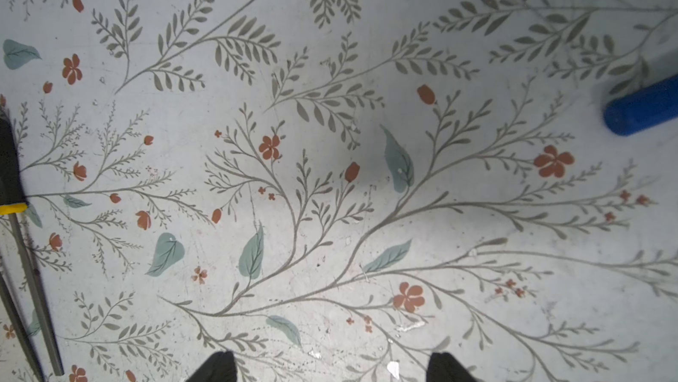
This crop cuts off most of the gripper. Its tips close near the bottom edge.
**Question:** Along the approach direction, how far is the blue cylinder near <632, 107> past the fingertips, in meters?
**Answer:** Approximately 0.06 m.

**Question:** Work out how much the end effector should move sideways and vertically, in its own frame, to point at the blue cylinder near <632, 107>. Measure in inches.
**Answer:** You'd move 5 in right and 3 in up.

